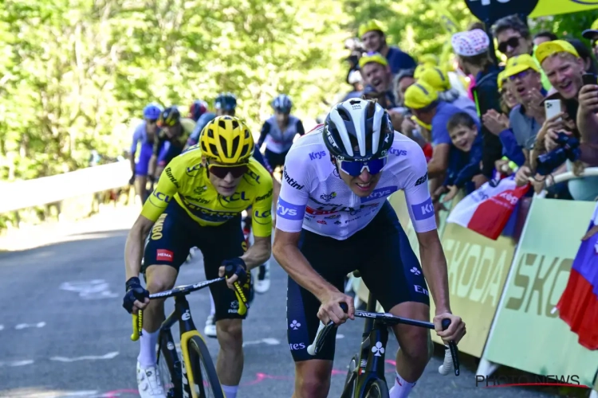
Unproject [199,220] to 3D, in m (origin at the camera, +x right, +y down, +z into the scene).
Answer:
(-0.66, 0.14, 13.40)

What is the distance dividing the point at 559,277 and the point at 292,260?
183 inches

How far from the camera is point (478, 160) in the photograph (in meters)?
16.8

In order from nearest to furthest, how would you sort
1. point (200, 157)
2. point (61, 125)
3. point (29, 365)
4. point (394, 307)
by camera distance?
point (394, 307) → point (200, 157) → point (29, 365) → point (61, 125)

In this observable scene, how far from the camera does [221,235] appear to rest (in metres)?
13.6

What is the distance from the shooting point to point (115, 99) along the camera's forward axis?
184ft

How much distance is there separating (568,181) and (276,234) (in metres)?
5.03

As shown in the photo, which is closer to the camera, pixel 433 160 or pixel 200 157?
pixel 200 157

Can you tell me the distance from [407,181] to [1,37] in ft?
102

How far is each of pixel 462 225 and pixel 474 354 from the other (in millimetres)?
1527

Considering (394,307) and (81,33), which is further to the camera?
(81,33)

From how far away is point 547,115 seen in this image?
46.9ft

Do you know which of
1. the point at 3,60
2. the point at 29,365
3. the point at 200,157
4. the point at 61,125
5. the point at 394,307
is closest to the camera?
the point at 394,307

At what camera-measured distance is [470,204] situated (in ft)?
52.0

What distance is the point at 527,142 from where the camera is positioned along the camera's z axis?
15304mm

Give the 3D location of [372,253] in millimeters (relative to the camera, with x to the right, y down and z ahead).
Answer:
(383, 283, 10379)

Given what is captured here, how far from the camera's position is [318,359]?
31.9ft

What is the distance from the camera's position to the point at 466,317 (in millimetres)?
15457

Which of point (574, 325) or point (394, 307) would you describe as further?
point (574, 325)

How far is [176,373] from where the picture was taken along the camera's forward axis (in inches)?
476

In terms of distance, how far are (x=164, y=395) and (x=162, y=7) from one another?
53.3 metres

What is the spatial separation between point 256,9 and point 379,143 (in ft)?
222

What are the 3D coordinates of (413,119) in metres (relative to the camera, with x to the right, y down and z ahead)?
(1.15, -0.80, 20.18)
